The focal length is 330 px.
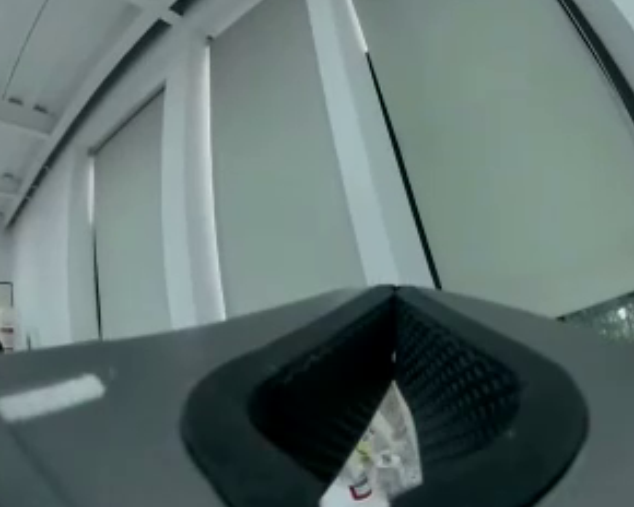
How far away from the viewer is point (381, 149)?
3.072 ft

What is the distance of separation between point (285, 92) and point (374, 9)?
490 millimetres

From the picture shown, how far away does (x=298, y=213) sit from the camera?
3.850ft

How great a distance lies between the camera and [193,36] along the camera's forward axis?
151.0 centimetres

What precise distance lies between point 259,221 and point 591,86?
122.4 cm

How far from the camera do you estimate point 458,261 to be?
939 mm

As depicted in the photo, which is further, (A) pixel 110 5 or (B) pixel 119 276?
(B) pixel 119 276

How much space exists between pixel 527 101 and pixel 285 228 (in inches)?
36.00

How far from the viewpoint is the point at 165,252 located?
4.780 feet

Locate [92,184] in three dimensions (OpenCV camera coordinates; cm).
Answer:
(-184.7, -43.2, 256.7)

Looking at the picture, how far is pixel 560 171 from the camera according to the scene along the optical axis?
729 millimetres

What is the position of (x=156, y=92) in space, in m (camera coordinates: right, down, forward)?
(-1.086, -0.944, 1.937)

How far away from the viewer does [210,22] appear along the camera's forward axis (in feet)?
4.827

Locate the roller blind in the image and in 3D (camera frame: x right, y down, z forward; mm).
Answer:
[534,123], at (614, -338, 750)

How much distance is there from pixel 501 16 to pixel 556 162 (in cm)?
52.2

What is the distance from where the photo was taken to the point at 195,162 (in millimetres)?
1442

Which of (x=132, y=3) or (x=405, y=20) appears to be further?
(x=132, y=3)

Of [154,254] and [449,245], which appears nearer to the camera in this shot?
[449,245]
